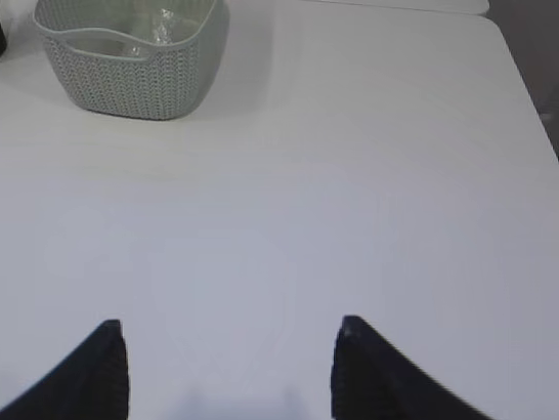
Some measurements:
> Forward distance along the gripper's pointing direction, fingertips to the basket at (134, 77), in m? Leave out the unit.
0.356
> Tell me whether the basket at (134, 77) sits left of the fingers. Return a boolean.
true
